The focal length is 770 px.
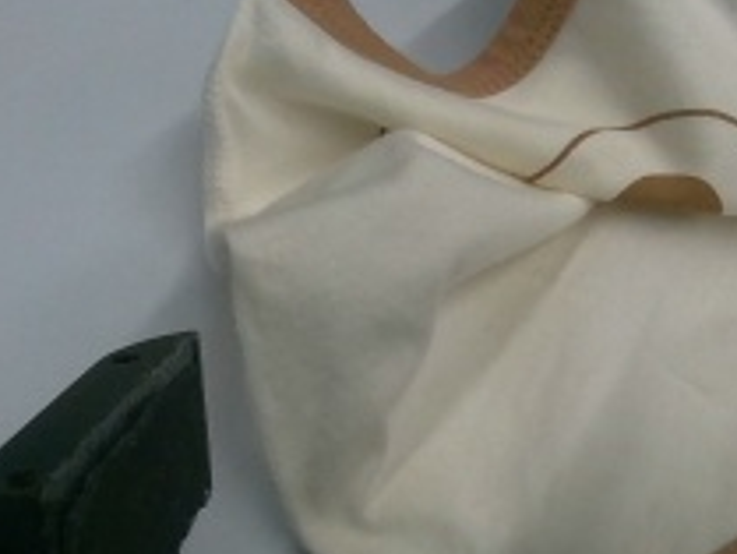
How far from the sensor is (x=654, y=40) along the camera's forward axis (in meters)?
0.166

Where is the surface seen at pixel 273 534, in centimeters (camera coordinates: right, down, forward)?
(-1.6, 4.4, 13.0)

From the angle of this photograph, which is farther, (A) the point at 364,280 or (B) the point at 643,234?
(B) the point at 643,234

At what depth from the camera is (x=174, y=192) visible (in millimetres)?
171

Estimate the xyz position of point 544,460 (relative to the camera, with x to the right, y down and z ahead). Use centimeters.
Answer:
(3.3, 3.4, 13.9)

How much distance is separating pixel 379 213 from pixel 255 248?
2.5cm

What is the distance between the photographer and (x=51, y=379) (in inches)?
5.73

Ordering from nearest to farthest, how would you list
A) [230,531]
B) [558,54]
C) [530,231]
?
[230,531] → [530,231] → [558,54]

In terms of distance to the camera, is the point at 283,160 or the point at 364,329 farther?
the point at 283,160

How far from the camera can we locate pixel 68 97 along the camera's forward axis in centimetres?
18.6

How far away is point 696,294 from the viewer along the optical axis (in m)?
0.161

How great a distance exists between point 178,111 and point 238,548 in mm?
103

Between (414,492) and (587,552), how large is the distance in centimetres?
3.2

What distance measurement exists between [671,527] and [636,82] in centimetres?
9.8

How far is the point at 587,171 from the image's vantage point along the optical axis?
0.542 feet

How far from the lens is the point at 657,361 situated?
0.497 ft

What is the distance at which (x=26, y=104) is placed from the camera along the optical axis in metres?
0.184

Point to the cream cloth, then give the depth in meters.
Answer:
(675, 308), 0.159 meters
